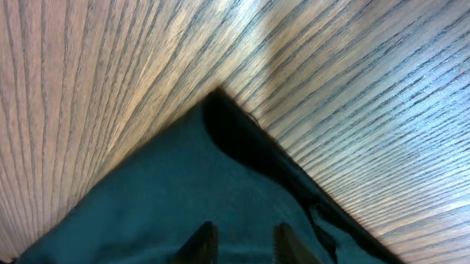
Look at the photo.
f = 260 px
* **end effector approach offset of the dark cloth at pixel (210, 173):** 7 cm.
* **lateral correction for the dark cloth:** Left 2 cm.
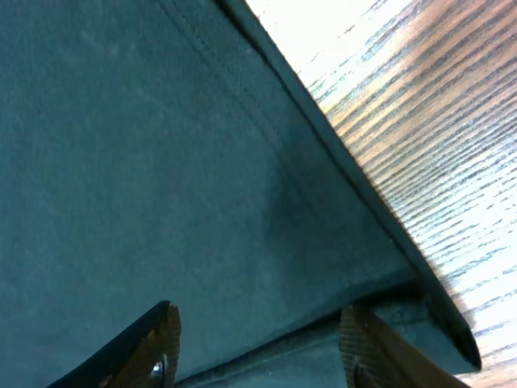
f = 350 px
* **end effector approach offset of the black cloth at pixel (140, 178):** 8 cm.
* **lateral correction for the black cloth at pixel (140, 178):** Left 6 cm.
